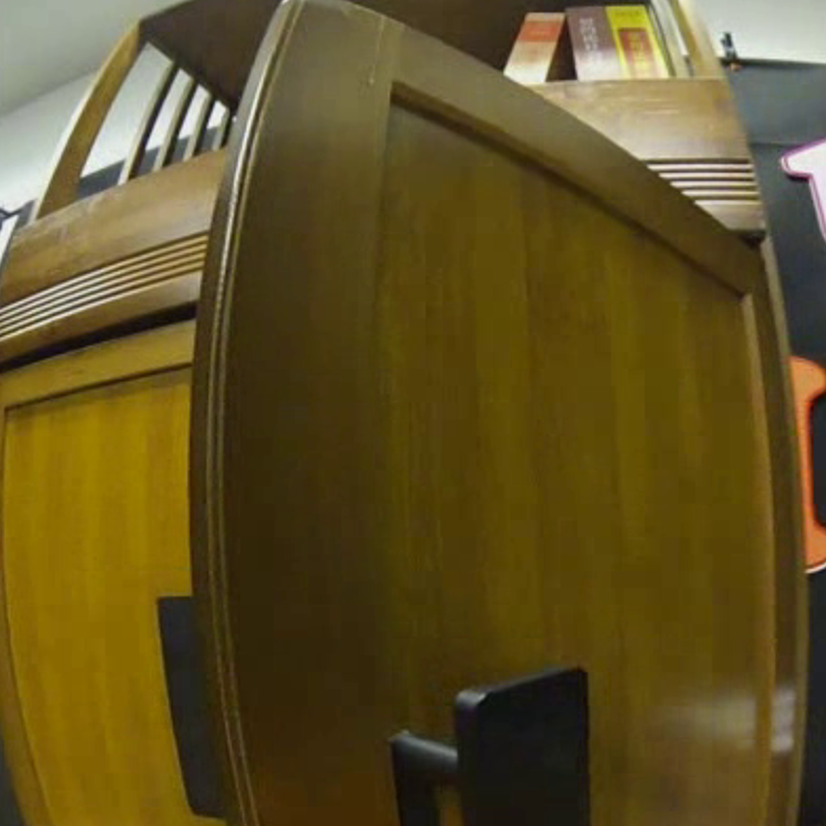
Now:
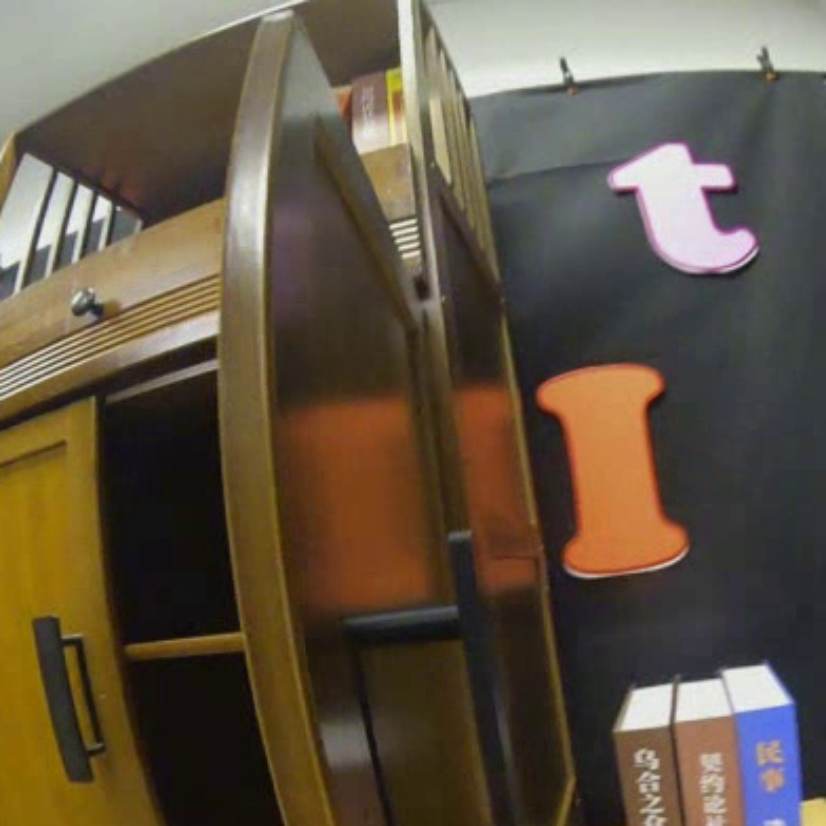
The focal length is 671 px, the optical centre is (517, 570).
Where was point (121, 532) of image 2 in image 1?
hidden
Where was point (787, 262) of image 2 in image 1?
out of view
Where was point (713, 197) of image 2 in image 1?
out of view
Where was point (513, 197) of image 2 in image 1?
hidden
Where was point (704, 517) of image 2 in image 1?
out of view
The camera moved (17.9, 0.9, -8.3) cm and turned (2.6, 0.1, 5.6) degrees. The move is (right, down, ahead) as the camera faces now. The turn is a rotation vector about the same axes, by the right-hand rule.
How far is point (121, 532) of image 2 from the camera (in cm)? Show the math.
Match in image 1: hidden, so can't triangulate
Estimated depth ≈ 49.0 cm
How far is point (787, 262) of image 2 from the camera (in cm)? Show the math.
Match in image 1: out of view, so can't triangulate
Estimated depth ≈ 83.8 cm
